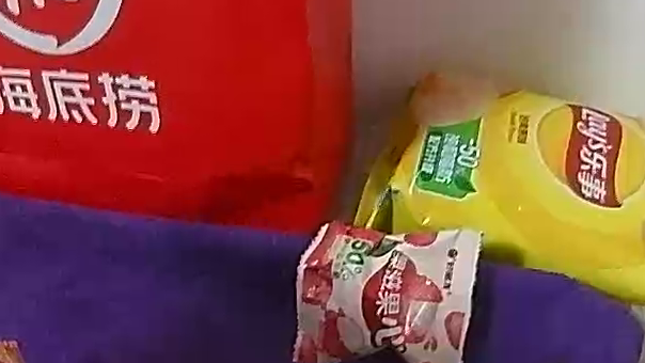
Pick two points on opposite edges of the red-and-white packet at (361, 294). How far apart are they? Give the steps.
Actual size ≈ 7.3 cm
Endpoints: (295, 284), (471, 312)
Apparent size = √((471 − 295)² + (312 − 284)²) = 178 px
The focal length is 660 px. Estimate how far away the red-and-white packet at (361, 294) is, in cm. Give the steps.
Distance from the camera = focal length × actual size / apparent size = 660 × 7.3 / 178 = 27.1 cm
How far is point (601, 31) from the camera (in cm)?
33.6
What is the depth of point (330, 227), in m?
0.280
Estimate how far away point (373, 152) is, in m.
0.363
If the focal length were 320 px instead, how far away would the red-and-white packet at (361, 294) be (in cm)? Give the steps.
Distance from the camera = focal length × actual size / apparent size = 320 × 7.3 / 178 = 13.1 cm
